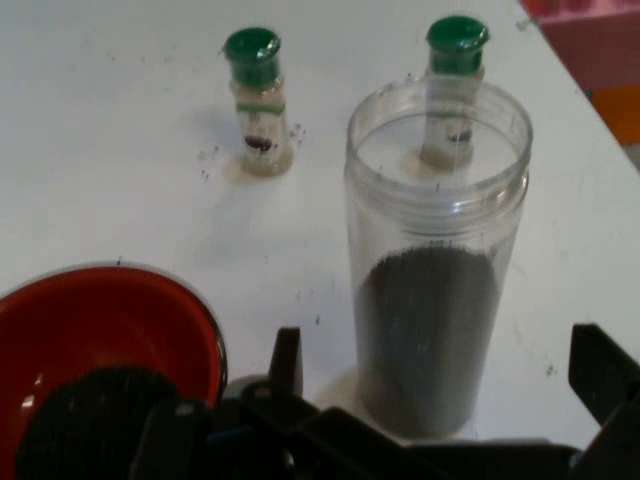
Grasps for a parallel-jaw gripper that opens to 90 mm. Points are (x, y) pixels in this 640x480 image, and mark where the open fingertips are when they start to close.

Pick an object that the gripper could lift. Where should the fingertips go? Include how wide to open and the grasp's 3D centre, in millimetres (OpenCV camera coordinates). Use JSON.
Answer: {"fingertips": [[219, 69], [296, 92]], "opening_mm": 65, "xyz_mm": [-43, -109, 413]}

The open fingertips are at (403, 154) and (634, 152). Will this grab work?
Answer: No

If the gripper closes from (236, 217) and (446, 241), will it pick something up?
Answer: No

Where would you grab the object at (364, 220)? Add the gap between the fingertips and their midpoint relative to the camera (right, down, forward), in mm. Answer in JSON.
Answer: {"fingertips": [[321, 190], [555, 200]], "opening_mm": 84, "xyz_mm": [42, -17, 223]}

